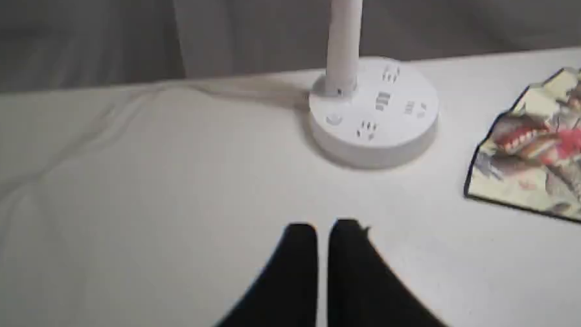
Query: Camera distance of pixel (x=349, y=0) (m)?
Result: approximately 0.553 m
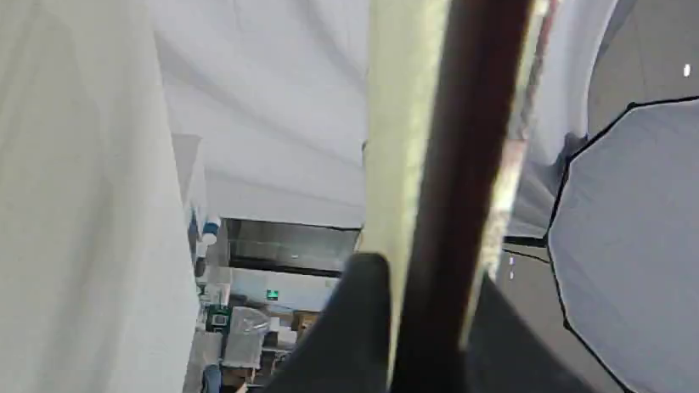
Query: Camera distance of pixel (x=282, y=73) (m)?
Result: approximately 1.617 m
